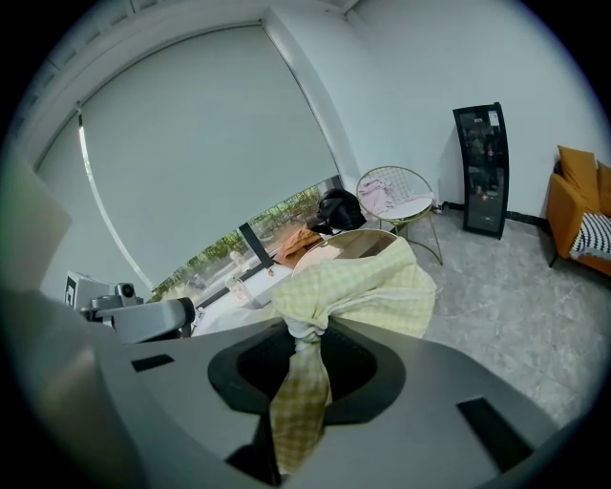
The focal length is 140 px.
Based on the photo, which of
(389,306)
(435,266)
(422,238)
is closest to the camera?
(389,306)

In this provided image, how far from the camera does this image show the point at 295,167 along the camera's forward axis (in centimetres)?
99.2

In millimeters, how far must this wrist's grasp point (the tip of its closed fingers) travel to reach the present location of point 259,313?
718

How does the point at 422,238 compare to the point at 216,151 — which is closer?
the point at 216,151

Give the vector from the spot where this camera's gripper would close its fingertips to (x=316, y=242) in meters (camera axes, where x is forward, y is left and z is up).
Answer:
(0.899, -0.070, 0.077)

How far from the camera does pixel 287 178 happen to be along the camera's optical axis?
0.987m

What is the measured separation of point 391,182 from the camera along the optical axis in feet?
2.899

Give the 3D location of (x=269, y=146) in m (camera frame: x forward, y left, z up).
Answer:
(0.877, 0.265, 0.695)

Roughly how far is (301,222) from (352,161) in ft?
2.311

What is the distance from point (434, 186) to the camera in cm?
134.6

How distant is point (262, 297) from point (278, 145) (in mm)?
1065

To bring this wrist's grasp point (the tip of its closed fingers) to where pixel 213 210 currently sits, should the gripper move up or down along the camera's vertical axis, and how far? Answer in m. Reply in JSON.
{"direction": "up", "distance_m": 0.281}

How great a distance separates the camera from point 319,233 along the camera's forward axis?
1117 millimetres

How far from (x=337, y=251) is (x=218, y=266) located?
1.136 metres

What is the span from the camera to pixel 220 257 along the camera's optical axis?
4.157 ft

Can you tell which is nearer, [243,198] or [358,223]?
[243,198]

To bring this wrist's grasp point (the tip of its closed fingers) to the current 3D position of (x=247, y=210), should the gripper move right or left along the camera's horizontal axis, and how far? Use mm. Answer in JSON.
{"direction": "left", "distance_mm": 399}

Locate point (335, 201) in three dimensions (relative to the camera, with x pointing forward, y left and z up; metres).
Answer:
(0.971, -0.196, 0.304)

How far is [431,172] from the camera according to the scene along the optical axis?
49.80 inches

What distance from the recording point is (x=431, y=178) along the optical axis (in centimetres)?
131.5

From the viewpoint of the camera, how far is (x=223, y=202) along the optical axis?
0.846 m

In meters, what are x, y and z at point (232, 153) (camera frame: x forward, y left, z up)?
(0.789, 0.493, 0.607)

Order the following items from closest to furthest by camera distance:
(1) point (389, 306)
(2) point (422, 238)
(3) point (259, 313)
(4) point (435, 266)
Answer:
(1) point (389, 306)
(3) point (259, 313)
(4) point (435, 266)
(2) point (422, 238)

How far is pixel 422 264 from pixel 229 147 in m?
1.635

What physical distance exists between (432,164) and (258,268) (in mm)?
2127

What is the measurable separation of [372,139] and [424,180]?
20.87 inches

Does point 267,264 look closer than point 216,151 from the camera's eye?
No
